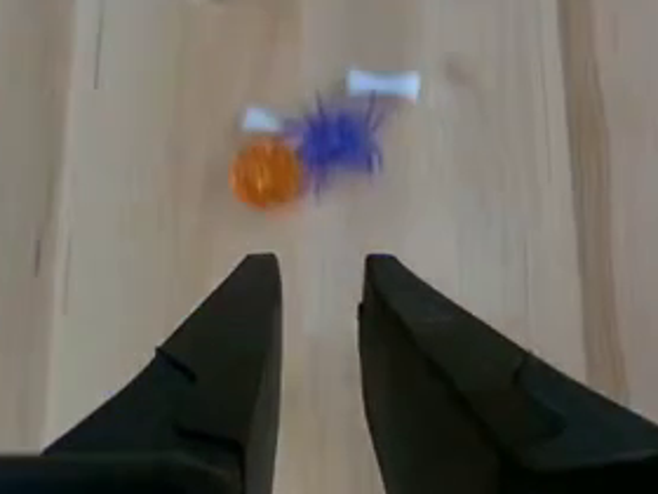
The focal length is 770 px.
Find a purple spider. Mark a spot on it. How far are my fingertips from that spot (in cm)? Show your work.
Where the fingertips would meet: at (332, 298), depth ≈ 10.9 cm
Purple spider: at (330, 135), depth ≈ 25.7 cm
Forward = object depth − fingertip depth = 25.7 − 10.9 = 14.8 cm
Right of the fingertips ≈ 1.4 cm
Down from the fingertips ≈ -3.0 cm
Total distance = √(forward² + right² + down²) = √(14.8² + 1.4² + (-3.0)²) = 15.2 cm
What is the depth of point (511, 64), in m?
0.252
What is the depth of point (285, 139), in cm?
26.1
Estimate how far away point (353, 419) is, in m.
0.239
